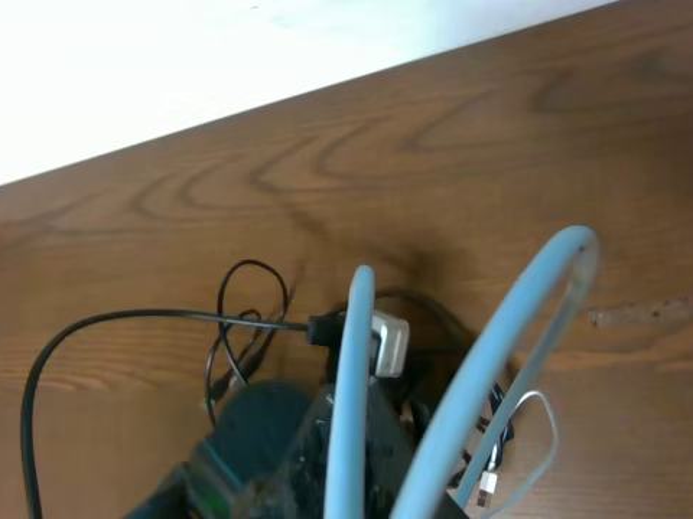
Input: Looking at this photo, what's the depth of the spot at 562,426?
Output: 386mm
Input: how far away is the spot at 38,437 from the spot at 529,35
Output: 773mm
Input: Distance of the spot at 110,81 relative to the spot at 197,208?
Output: 181mm
Input: Give the depth of the spot at 529,35 relative to the camera.
Output: 489mm
Input: What's the z-distance of the spot at 529,111 from the camera?
Output: 467mm
Input: camera to the spot at 197,208 distance pls
Output: 606mm
Input: how far apart the spot at 529,111 and the spot at 562,426
Output: 296mm
